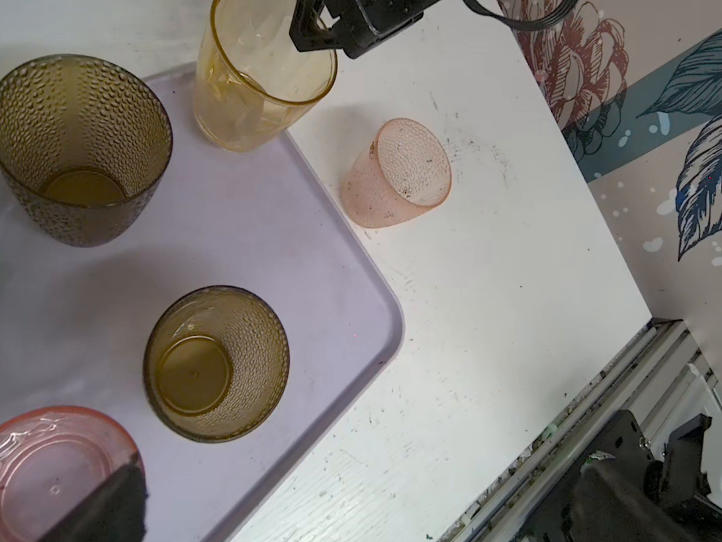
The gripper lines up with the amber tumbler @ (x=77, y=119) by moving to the left.
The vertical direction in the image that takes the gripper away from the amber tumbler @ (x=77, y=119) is down.
